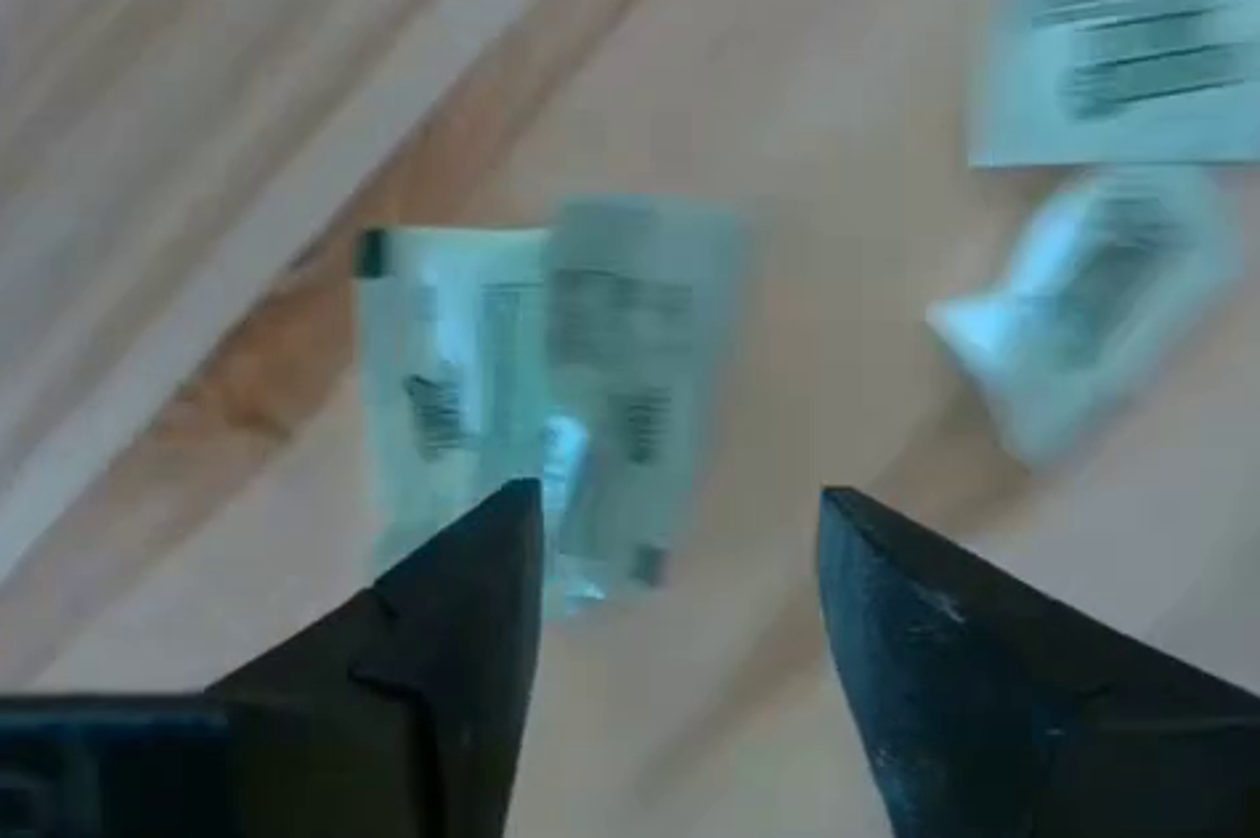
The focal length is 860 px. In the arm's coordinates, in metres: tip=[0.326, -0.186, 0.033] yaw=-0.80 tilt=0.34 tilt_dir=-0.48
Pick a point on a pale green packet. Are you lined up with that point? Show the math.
Pale green packet: pixel (645, 253)
Going straight down, the gripper lands at: (615, 455)
Error right in the picture ≈ 0.004 m
Error up in the picture ≈ 0.032 m
Picture right, in the arm's axes = (cos(yaw), sin(yaw)) = (cos(-0.80), sin(-0.80)) = (0.697, -0.717)
Picture up, in the arm's axes = (-sin(yaw), cos(yaw)) = (0.717, 0.697)
Move = error right * picture right + error up * picture up = 0.004 * (0.697, -0.717) + 0.032 * (0.717, 0.697) = (0.026, 0.019) m
New position = tip + move = (0.326, -0.186) + (0.026, 0.019) = (0.352, -0.167) m
Length of the move = sqrt(0.026^2 + 0.019^2) = 0.032 m
Lined up (within 0.02 m)? 0.032 >= 0.02, so no
